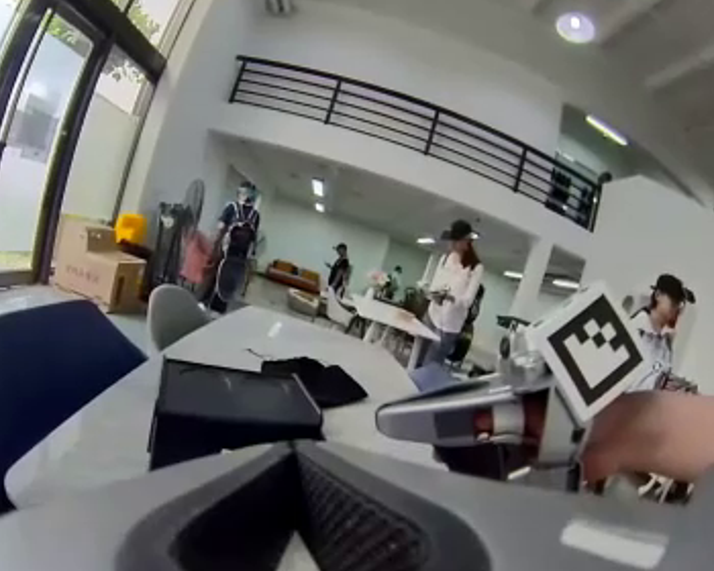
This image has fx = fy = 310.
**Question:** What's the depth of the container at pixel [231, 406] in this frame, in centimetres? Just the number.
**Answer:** 38

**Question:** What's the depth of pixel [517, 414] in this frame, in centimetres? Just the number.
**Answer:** 20

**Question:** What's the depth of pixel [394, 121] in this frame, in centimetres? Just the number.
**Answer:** 401

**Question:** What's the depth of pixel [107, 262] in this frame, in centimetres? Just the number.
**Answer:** 201

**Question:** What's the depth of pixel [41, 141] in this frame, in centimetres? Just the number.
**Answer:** 154

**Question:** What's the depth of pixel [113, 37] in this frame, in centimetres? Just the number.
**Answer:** 179

